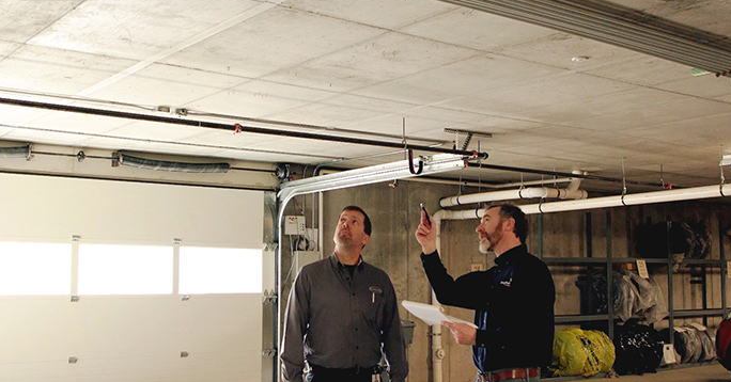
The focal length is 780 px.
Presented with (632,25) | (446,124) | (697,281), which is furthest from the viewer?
(697,281)

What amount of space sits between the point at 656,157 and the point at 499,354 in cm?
637

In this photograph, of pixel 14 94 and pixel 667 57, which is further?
pixel 14 94

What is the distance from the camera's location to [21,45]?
441 centimetres

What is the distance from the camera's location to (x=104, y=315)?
7.85 m

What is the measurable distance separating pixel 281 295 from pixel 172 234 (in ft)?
4.77

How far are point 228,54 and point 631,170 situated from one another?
22.3ft

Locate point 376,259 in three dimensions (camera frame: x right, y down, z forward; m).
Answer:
(0.14, 0.87, 9.89)

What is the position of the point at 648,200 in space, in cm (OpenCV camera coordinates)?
(323, 10, 894)

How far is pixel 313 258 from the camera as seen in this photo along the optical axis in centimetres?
919

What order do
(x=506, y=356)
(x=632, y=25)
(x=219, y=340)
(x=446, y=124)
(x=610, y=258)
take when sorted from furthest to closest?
(x=610, y=258)
(x=219, y=340)
(x=446, y=124)
(x=632, y=25)
(x=506, y=356)

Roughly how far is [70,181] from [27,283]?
1.06 metres

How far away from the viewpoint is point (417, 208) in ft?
34.1

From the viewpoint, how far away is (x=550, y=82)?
17.4 ft

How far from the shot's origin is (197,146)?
783 cm

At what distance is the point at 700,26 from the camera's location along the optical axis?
160 inches

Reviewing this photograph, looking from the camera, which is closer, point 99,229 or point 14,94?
point 14,94

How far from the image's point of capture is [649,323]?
12.3 meters

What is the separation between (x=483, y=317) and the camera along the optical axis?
3.41 metres

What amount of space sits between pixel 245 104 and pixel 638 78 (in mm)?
2826

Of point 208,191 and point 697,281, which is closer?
point 208,191

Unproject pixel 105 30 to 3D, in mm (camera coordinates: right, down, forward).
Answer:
(-1362, -842, 4127)

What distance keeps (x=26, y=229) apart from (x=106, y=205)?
796 millimetres
